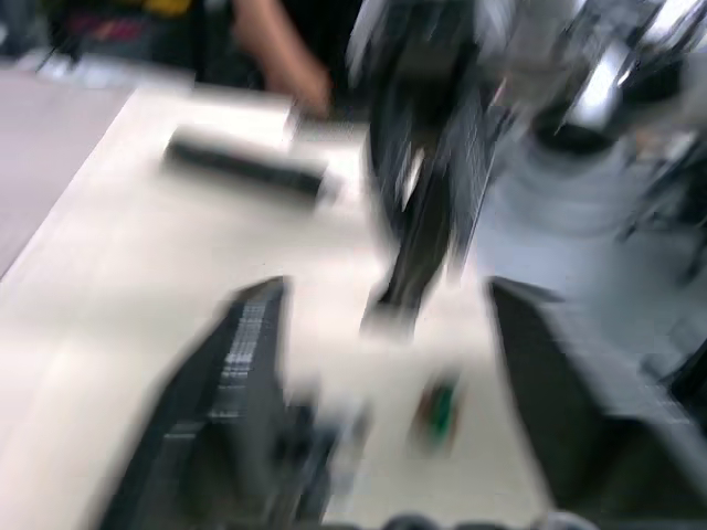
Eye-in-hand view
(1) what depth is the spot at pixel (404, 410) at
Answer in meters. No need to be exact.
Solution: Roughly 0.28 m.
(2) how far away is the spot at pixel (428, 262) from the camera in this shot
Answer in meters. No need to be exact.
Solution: Estimated at 0.13 m.
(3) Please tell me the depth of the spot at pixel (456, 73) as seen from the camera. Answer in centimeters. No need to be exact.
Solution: Maybe 14 cm.
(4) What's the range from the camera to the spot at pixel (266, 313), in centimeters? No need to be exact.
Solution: It's about 8 cm away.
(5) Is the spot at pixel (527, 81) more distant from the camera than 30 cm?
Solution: No
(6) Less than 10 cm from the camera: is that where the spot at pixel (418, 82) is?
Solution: No
